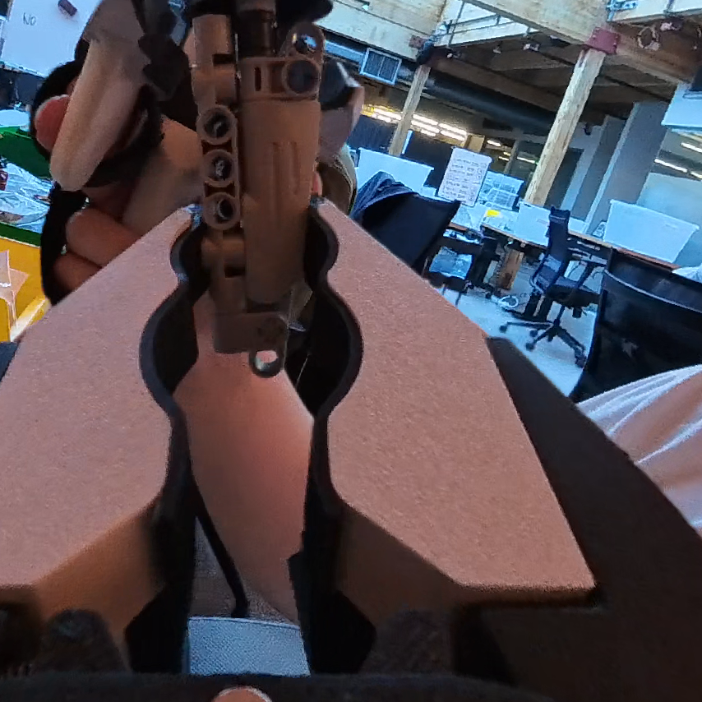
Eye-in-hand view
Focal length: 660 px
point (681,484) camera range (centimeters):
34.9
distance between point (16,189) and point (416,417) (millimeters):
1551
